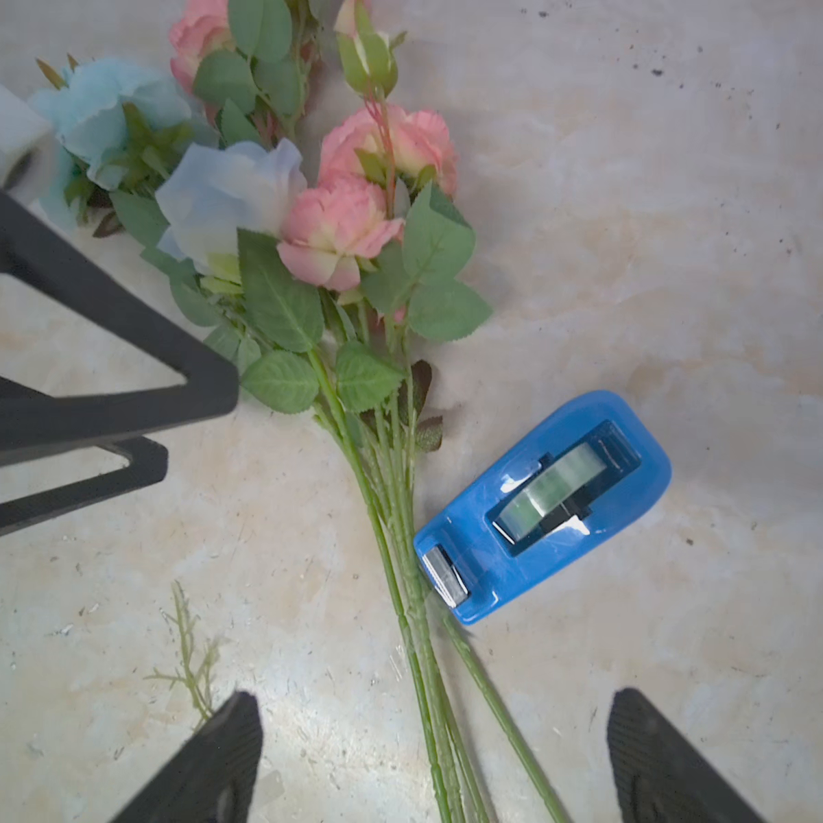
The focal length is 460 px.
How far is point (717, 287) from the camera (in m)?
0.240
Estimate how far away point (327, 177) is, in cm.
22.7
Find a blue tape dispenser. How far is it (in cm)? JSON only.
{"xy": [583, 475], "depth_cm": 18.7}
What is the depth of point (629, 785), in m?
0.083
